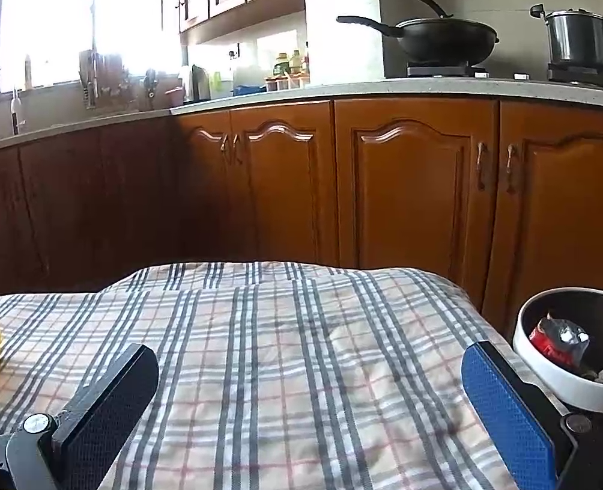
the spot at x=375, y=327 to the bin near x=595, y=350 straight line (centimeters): 31.6
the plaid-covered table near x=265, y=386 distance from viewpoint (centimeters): 32.4
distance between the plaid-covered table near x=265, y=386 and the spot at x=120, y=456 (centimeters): 14.7
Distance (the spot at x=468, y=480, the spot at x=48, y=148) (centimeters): 159.3
